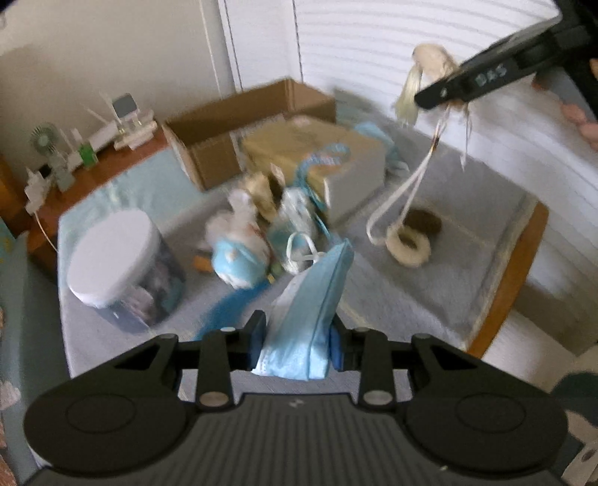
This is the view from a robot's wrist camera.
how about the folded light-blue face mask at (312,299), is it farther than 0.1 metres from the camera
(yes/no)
Yes.

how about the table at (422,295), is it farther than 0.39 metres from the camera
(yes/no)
No.

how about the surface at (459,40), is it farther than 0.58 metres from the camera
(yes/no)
No.

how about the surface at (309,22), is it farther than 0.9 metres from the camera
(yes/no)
No.

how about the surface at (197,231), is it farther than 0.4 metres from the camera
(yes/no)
No.

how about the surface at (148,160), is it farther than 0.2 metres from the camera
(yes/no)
Yes.

